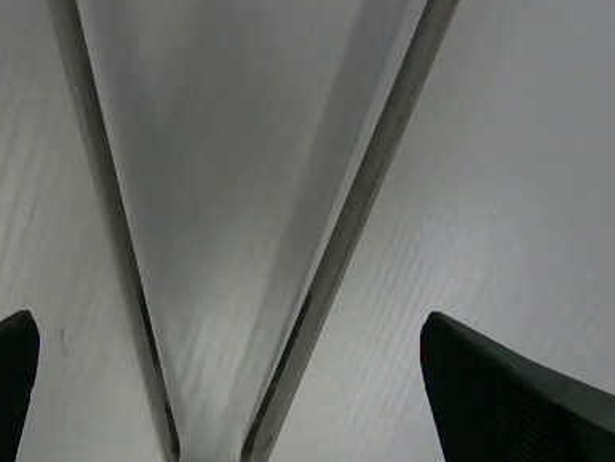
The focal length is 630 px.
the depth at the point at (494, 147)? Roughly is fine. roughly 20cm
Please determine whether the point at (3, 376) is closer to the camera than the point at (214, 286). Write 1 for yes and 0 for no. 1
Need the farther of the point at (144, 67) and the point at (527, 419) from the camera. the point at (144, 67)
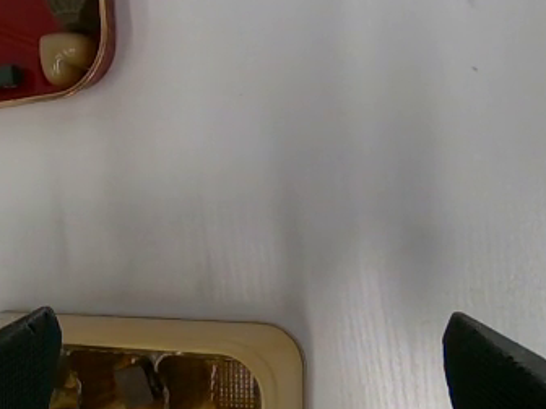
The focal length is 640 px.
the depth at the point at (70, 242)? Roughly is fine. roughly 33cm
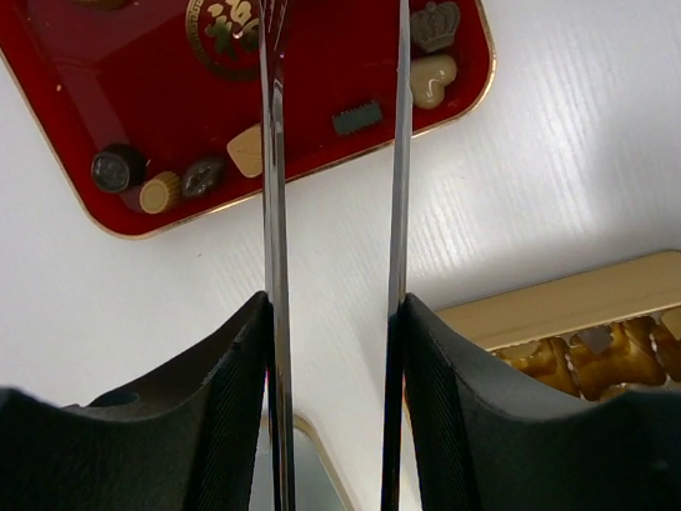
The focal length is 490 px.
the depth at the point at (354, 36)? Roughly is fine. roughly 25cm
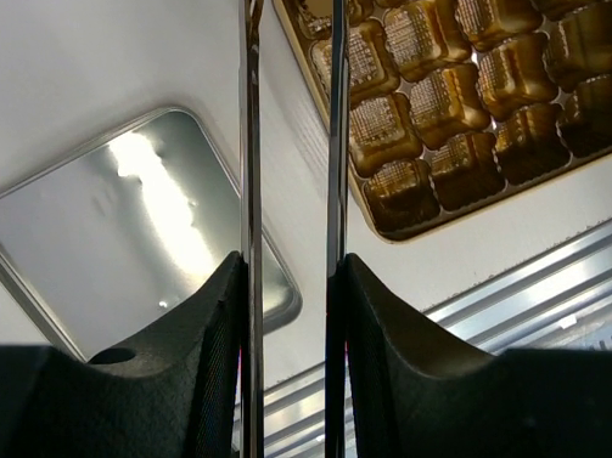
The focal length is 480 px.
the depth at the point at (107, 238)? Roughly is fine. roughly 34cm
